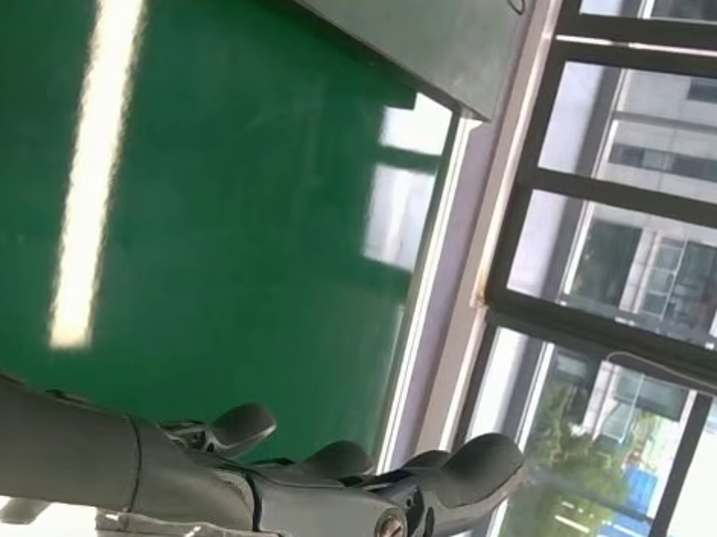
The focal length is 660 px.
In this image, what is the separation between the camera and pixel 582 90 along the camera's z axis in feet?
8.673

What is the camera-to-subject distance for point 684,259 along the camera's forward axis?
240.9 centimetres

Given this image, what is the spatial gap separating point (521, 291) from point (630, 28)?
3.589ft

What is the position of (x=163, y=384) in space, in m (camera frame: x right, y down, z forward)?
(-0.136, 0.081, 0.450)

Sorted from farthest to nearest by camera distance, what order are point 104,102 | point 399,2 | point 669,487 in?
point 669,487, point 399,2, point 104,102

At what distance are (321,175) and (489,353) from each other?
2.271 m

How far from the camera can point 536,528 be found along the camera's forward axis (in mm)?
2552

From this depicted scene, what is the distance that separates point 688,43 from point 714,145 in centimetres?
39.2

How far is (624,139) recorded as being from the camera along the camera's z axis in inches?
100.34

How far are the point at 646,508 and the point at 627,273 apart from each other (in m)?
0.871

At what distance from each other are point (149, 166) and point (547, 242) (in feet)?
7.947

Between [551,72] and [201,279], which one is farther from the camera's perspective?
[551,72]

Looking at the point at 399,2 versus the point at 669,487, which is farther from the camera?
the point at 669,487

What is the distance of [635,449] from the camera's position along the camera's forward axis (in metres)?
2.406

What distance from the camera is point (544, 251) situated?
8.711 feet

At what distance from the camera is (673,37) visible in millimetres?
2476

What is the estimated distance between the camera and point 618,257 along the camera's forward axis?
2519 mm

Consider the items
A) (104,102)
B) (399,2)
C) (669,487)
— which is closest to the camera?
(104,102)

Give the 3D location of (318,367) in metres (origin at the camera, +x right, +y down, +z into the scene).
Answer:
(-0.038, 0.093, 0.614)

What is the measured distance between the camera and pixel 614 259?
2.526 meters

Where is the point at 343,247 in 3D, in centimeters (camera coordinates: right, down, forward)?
(-1.4, -1.9, 60.5)

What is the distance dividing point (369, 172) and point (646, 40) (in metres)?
2.330

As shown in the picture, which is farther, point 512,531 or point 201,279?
point 512,531
